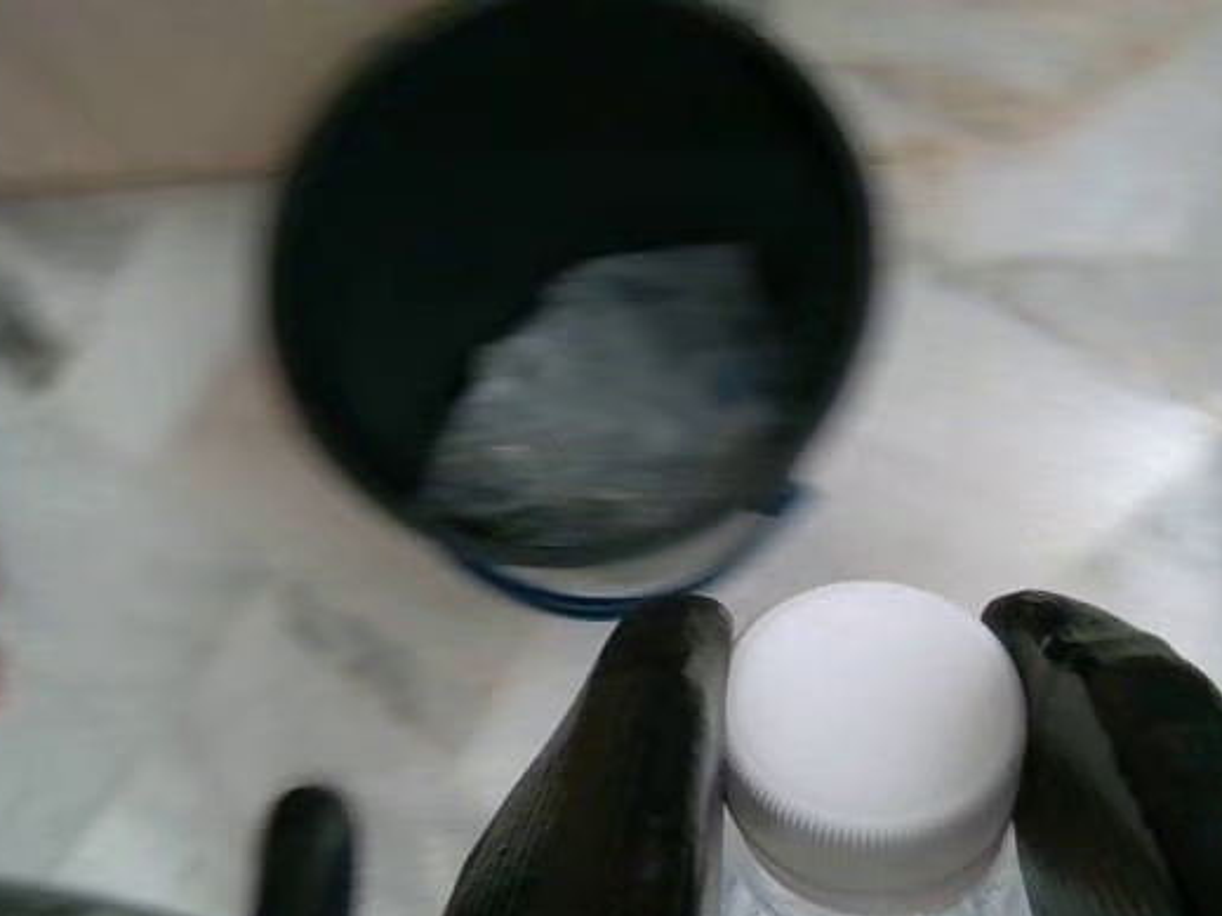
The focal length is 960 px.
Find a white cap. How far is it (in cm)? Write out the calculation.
Position in the image: (877, 707)
Edges: (877, 582), (877, 912)
Size in pixels = 912 − 582 = 330 px
Actual size ≈ 3.1 cm
Depth = focal length × actual size / size in pixels = 960 × 3.1 / 330 = 9.0 cm
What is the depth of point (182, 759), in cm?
69.1
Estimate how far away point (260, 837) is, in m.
0.626
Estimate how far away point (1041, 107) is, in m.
0.806
